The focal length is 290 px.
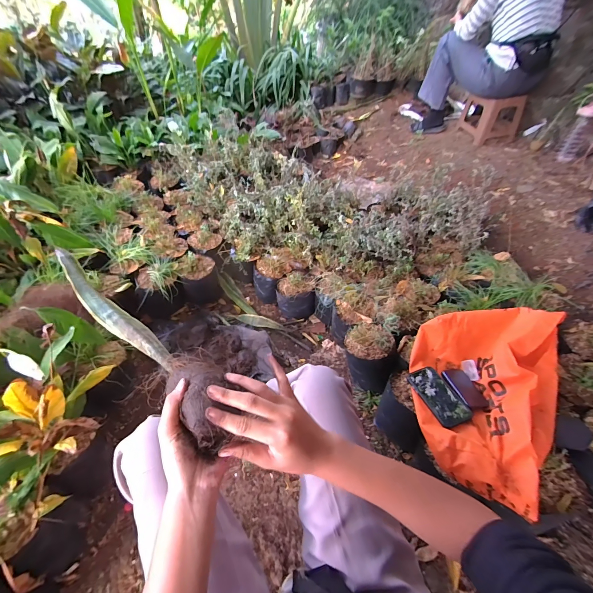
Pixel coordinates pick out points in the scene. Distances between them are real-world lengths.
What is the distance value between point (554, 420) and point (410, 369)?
11.48 inches

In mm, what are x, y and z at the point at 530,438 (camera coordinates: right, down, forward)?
(448, 273, 548)

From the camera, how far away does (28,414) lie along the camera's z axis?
642mm

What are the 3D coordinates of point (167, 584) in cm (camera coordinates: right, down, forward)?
(-11.3, 25.4, 25.3)

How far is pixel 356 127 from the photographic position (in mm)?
2141

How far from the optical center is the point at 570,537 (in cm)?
62.6

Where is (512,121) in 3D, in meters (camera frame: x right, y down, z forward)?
(1.406, -1.138, 1.865)

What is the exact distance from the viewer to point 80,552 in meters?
0.68

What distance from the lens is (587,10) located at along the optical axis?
1.69 m

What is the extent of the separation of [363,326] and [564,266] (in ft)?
2.84

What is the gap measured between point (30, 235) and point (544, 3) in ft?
8.75

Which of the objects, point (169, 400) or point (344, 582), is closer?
point (169, 400)

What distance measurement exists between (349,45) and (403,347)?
2511mm

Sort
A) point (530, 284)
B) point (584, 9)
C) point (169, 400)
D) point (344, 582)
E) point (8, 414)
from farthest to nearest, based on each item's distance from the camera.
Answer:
point (584, 9) > point (530, 284) > point (8, 414) > point (344, 582) > point (169, 400)

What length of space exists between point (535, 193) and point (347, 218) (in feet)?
3.28

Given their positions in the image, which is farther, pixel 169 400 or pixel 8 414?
pixel 8 414

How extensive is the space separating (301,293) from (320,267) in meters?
0.15

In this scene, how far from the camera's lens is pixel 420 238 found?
118.4cm

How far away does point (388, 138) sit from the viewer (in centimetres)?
208.1

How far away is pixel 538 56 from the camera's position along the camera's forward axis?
151.2cm

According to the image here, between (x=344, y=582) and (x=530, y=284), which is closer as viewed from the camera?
(x=344, y=582)

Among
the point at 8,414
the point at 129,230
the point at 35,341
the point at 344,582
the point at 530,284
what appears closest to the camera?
the point at 344,582

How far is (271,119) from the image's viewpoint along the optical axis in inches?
77.32
